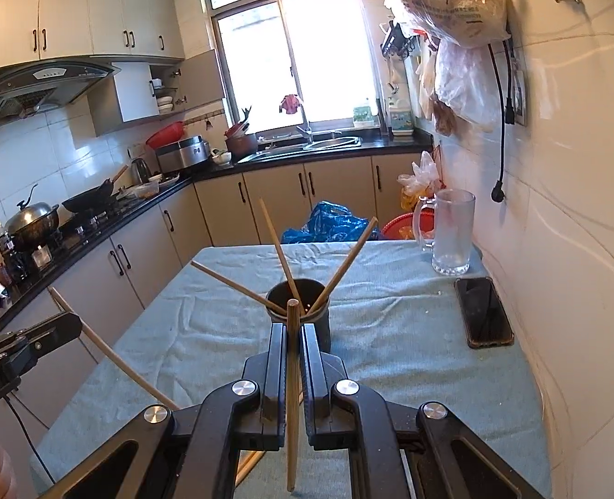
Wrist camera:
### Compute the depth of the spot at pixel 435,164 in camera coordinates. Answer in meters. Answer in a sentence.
The spot at pixel 435,164 appears at a camera distance of 1.223 m.

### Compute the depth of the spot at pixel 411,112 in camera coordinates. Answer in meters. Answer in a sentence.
The spot at pixel 411,112 appears at a camera distance of 1.559 m.

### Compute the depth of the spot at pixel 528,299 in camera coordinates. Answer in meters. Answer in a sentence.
The spot at pixel 528,299 appears at a camera distance of 0.478 m.

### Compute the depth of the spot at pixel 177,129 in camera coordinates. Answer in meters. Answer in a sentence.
The spot at pixel 177,129 appears at a camera distance of 1.842 m.

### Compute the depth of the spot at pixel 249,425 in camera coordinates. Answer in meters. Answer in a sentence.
The spot at pixel 249,425 appears at a camera distance of 0.064 m.

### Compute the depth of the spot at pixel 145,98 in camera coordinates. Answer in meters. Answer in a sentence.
The spot at pixel 145,98 appears at a camera distance of 1.464 m.

